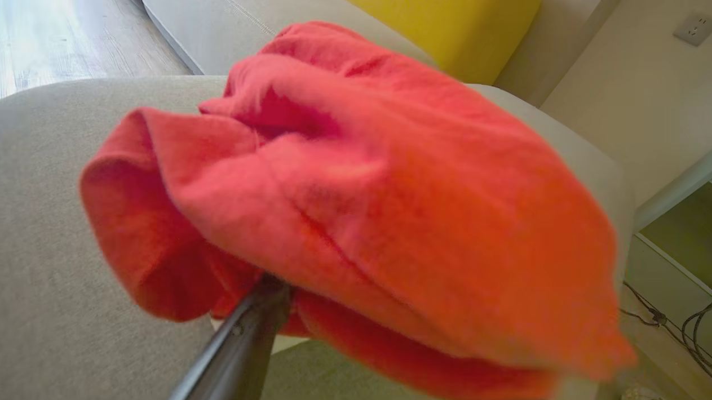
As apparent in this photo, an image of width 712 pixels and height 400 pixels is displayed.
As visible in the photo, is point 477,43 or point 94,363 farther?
point 477,43

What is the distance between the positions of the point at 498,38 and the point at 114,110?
937 mm

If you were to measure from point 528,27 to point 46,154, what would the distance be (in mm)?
1128

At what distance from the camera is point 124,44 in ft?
3.273

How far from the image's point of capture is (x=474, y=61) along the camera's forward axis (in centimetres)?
83.2

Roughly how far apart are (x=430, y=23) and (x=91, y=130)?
867 millimetres

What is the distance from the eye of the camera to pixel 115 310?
130 millimetres

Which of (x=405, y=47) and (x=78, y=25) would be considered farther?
(x=78, y=25)

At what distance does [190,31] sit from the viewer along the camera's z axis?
2.601 feet

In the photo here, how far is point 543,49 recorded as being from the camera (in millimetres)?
867

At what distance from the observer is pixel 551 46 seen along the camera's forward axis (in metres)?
0.852

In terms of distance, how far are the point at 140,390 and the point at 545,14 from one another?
46.58 inches

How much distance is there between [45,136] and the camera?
7.71 inches

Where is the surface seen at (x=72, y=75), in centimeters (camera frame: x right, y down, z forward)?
(-85.4, -37.7, 79.4)

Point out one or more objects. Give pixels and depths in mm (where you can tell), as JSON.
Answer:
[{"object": "yellow cushion", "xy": [445, 26], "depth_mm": 780}, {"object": "seat", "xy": [51, 223], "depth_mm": 153}, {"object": "red garment", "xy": [360, 195]}]

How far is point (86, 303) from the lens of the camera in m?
0.130

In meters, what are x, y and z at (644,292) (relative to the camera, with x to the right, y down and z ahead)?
(1.178, 0.379, 1.097)

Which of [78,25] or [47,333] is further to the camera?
[78,25]
